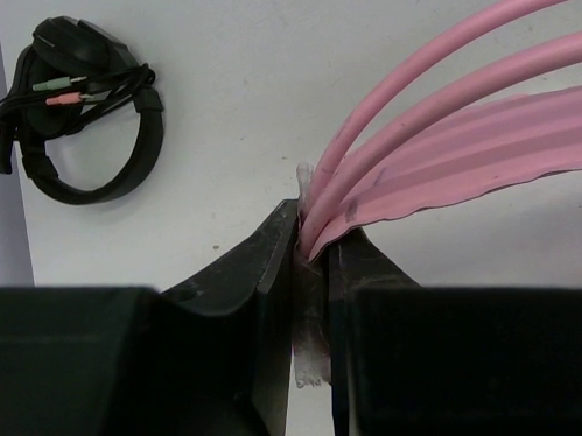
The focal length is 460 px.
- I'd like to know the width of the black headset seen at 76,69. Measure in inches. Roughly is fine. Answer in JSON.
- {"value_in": 6}
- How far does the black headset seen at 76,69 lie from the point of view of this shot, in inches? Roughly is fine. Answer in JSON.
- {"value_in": 16}
